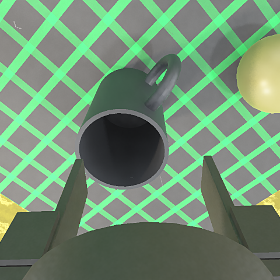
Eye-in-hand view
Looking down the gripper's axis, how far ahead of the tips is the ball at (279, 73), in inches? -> 3.9 in
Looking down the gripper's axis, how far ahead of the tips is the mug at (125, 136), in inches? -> 5.7 in
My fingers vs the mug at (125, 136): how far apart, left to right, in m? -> 0.017 m to the left
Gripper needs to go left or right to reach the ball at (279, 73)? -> right
